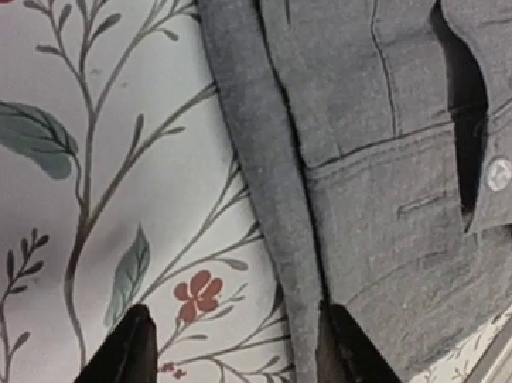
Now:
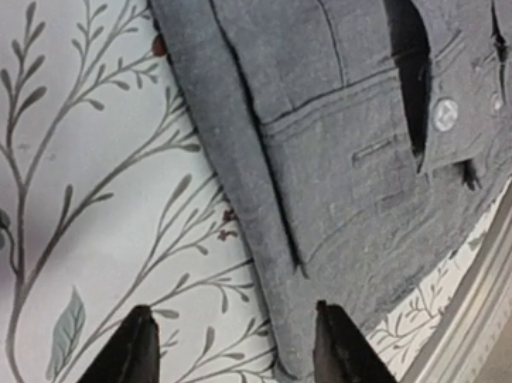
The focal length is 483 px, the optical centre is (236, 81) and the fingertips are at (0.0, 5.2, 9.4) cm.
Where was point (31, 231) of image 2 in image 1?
[99, 160]
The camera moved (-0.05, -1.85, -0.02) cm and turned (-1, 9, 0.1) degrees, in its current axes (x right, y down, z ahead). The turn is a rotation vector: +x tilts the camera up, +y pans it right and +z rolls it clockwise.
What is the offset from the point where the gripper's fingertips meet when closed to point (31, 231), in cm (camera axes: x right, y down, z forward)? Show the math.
In image 1: (99, 160)
Lens distortion: too large to triangulate
Depth ≈ 10.2 cm
Right of the camera ≈ -4.8 cm
Down from the camera ≈ 3.5 cm
Offset = (right, down, depth) − fingertips = (-4.8, 3.5, 10.2) − (0.0, 5.2, 9.4) = (-4.8, -1.7, 0.8) cm
Between the fingers? maybe
